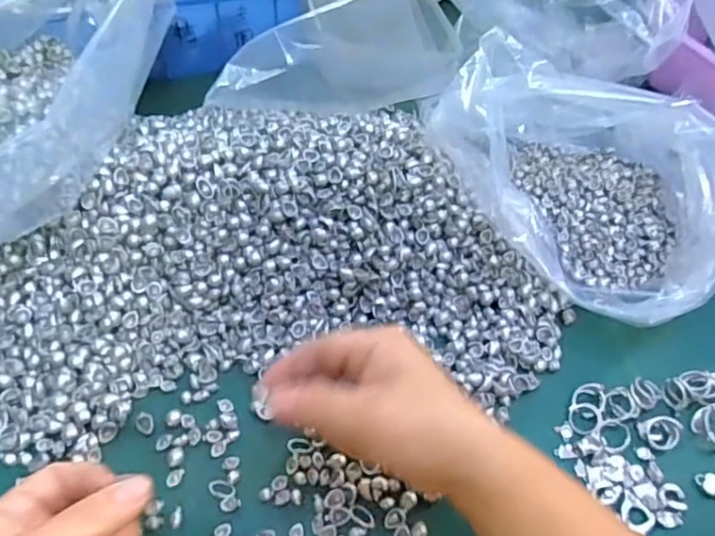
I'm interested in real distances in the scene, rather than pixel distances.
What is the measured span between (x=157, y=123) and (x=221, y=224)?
0.102 meters

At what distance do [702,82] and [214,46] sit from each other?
455 mm

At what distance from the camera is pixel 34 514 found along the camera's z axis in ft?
0.884

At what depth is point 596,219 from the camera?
1.479ft

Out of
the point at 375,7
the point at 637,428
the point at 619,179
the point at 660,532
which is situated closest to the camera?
the point at 660,532

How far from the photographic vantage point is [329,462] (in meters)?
0.360

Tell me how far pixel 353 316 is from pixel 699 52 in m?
0.389

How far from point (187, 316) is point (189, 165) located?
105 mm

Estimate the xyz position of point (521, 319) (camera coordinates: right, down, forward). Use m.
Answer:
(0.117, 0.037, 0.420)

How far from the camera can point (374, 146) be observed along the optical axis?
45.5cm

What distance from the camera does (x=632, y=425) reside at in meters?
0.376

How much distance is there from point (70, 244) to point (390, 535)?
10.91 inches

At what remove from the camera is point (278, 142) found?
0.447 meters

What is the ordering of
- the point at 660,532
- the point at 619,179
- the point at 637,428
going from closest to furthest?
1. the point at 660,532
2. the point at 637,428
3. the point at 619,179

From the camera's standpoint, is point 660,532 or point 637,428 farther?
point 637,428

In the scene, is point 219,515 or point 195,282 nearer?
point 219,515

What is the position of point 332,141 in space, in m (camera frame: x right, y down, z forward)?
(-0.019, -0.095, 0.456)

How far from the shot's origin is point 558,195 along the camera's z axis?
1.533 feet

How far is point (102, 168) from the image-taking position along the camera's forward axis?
0.414m

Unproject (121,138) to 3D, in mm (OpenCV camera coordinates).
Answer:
(-172, -94, 447)

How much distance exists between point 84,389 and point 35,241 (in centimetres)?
10.9

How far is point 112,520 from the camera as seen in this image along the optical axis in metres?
0.257

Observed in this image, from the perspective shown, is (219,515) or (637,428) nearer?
(219,515)
